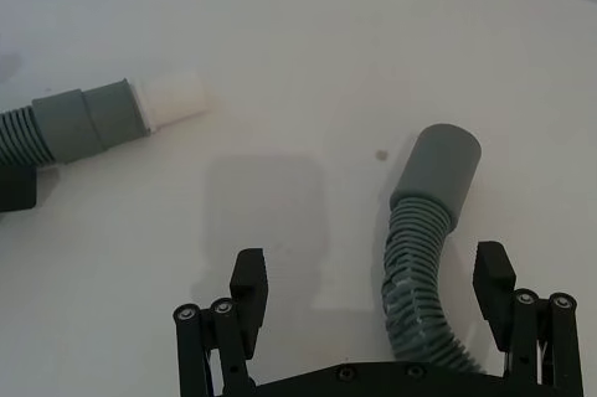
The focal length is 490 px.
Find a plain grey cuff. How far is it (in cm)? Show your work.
Position in the image: (441, 164)
Endpoints: (407, 158), (469, 184)
Size in the image = √((469 - 407)² + (184 - 158)²) = 67 px
Physical size ≈ 2.6 cm
Distance = focal length × physical size / size in the image = 490 × 2.6 / 67 = 19.0 cm
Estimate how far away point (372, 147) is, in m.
0.22
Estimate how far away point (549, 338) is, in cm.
14.3
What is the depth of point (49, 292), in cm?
16.9
